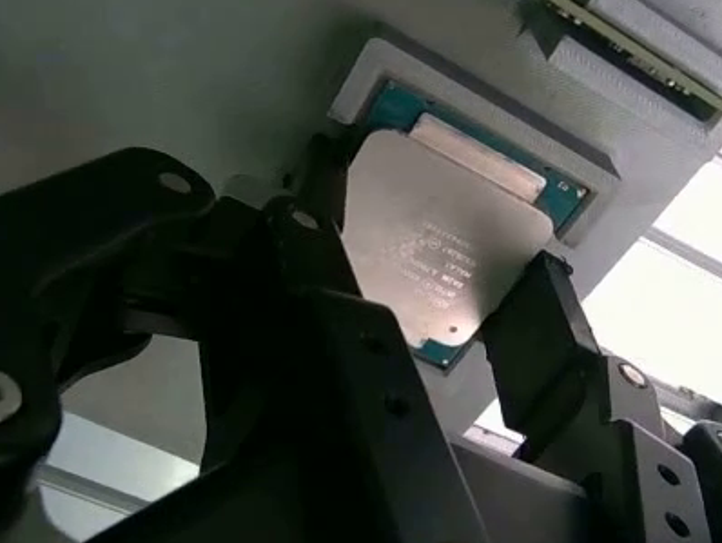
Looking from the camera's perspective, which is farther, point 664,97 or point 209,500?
point 664,97

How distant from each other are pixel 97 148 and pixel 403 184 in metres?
0.07

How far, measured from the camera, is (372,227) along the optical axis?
0.14 m

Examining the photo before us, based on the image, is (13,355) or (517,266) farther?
(517,266)

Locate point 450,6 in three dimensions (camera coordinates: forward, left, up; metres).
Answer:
(0.135, -0.017, 0.050)

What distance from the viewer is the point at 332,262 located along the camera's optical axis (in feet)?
0.34

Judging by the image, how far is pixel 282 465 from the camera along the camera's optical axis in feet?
0.25

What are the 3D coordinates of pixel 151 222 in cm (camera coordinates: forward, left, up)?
(9.5, 2.8, 0.6)

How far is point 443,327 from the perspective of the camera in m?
0.15

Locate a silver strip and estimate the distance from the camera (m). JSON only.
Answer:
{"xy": [478, 166], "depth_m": 0.139}

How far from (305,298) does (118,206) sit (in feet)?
0.09

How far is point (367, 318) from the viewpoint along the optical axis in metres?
0.09

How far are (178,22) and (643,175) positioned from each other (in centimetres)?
10.0

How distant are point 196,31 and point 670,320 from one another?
0.429 feet

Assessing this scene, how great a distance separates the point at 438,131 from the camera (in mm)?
135

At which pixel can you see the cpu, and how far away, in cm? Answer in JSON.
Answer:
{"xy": [430, 258], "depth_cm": 14.6}

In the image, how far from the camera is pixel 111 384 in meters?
0.19

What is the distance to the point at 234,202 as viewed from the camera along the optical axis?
0.12 metres

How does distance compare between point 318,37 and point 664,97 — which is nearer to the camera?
point 664,97
